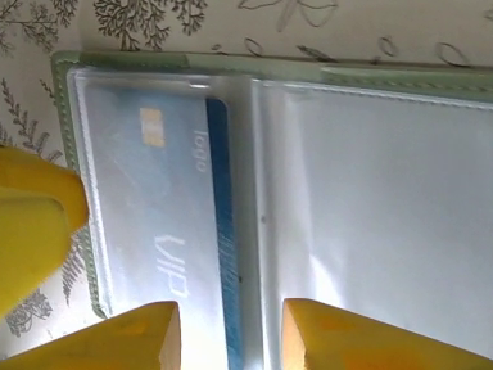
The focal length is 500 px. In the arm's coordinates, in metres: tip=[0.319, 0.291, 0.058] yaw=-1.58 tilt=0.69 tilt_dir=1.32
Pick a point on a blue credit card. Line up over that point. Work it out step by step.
Blue credit card: at (185, 198)
Going straight down, the gripper lands at: (327, 245)
Gap right in the picture ≈ -0.042 m
Gap up in the picture ≈ 0.004 m
Picture right, in the arm's axes = (cos(yaw), sin(yaw)) = (cos(-1.58), sin(-1.58)) = (-0.009, -1.000)
Picture up, in the arm's axes = (-sin(yaw), cos(yaw)) = (1.000, -0.009)
Move = gap right · picture right + gap up · picture up = -0.042 · (-0.009, -1.000) + 0.004 · (1.000, -0.009) = (0.004, 0.042) m
Goal = tip + move = (0.319, 0.291) + (0.004, 0.042) = (0.323, 0.333) m
Distance to move = √(0.004² + 0.042²) = 0.042 m
Already lined up (within 0.02 m)? 0.042 ≥ 0.02, so no
